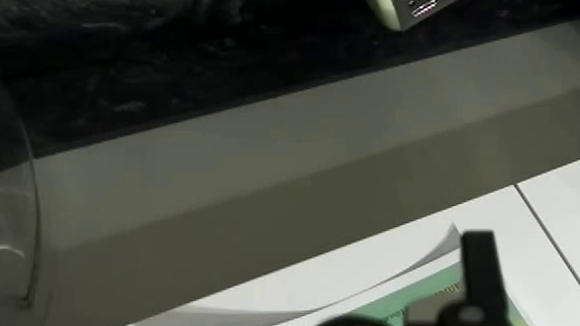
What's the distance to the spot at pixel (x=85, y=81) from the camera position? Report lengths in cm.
~97.5 cm
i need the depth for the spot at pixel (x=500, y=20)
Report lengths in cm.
~113.3 cm
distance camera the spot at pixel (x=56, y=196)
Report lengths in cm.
~88.6 cm
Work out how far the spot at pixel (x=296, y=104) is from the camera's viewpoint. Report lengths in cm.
~100.6 cm
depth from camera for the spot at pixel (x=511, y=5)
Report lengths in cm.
~114.6 cm
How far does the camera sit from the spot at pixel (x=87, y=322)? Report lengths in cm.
~79.5 cm
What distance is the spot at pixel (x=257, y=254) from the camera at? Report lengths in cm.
~86.0 cm
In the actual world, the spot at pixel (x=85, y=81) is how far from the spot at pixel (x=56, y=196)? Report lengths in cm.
~16.3 cm
